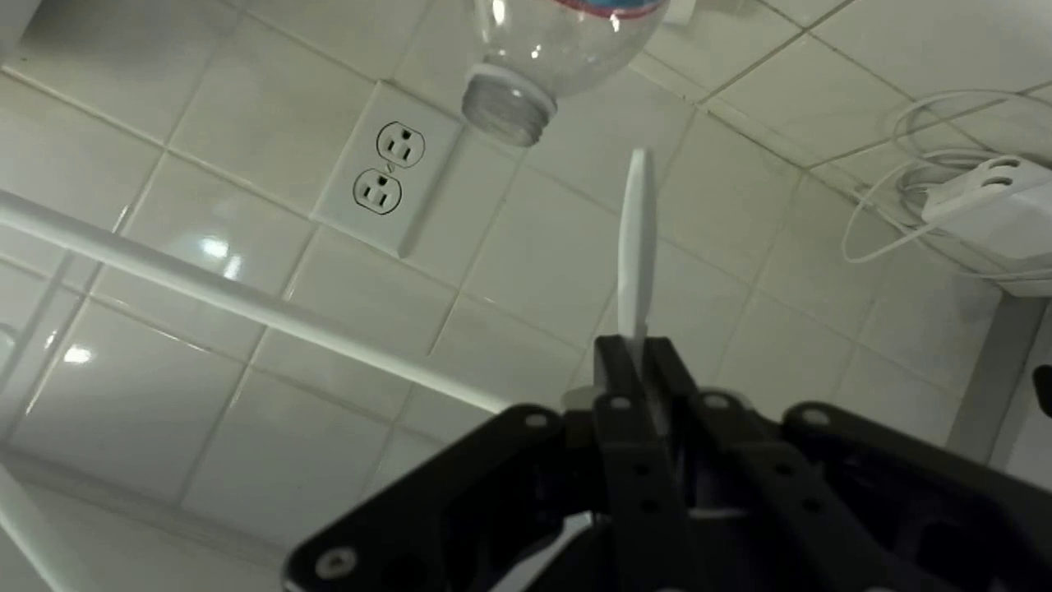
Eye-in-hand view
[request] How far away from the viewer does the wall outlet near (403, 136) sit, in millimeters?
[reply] The z-distance from the camera to the wall outlet near (403, 136) is 440 millimeters.
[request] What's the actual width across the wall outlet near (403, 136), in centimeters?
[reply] The real width of the wall outlet near (403, 136) is roughly 6.8 centimeters.
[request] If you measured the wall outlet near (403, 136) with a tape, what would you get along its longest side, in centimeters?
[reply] The real-world length of the wall outlet near (403, 136) comes to approximately 11.0 centimeters.
